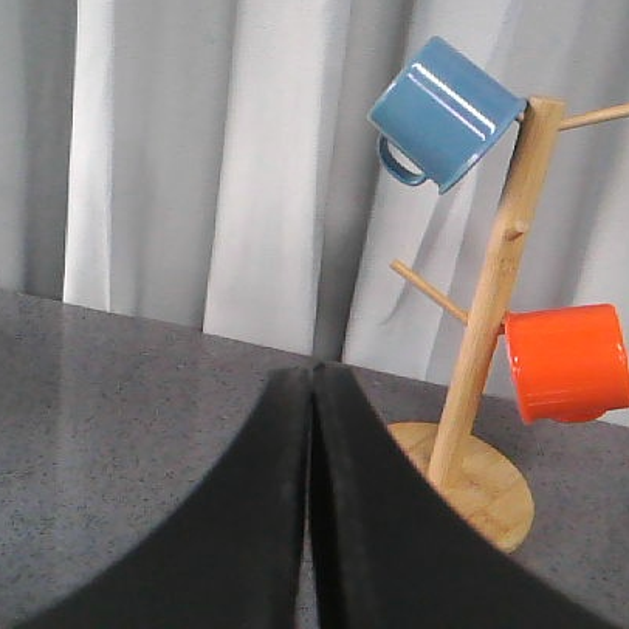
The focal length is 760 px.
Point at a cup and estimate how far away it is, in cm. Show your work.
Position in the image: (445, 110)
Edges: (392, 84), (481, 156)
Apparent size = √((481 − 392)² + (156 − 84)²) = 114 px
Actual size ≈ 6.6 cm
Depth = focal length × actual size / apparent size = 760 × 6.6 / 114 = 44.0 cm
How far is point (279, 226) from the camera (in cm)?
65.3
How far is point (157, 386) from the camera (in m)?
0.622
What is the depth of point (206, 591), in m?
0.060
